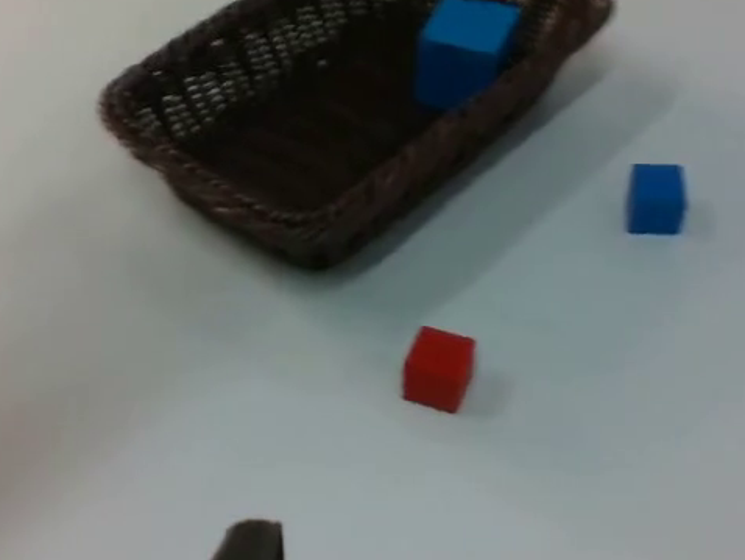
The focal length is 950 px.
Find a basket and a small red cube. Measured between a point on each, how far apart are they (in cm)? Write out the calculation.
Basket: at (218, 200), depth ≈ 50.0 cm
Small red cube: at (438, 368), depth ≈ 45.3 cm
Difference in the image plane ≈ 14.0 cm
Depth difference = 50.0 - 45.3 = 4.7 cm
Straight-line distance = √(difference in the image plane² + depth difference²) = √(14.0² + 4.7²) = 14.8 cm
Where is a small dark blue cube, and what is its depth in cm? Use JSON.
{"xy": [653, 197], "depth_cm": 52.8}
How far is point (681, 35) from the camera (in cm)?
67.4
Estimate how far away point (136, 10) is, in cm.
74.7
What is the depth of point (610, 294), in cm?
51.8
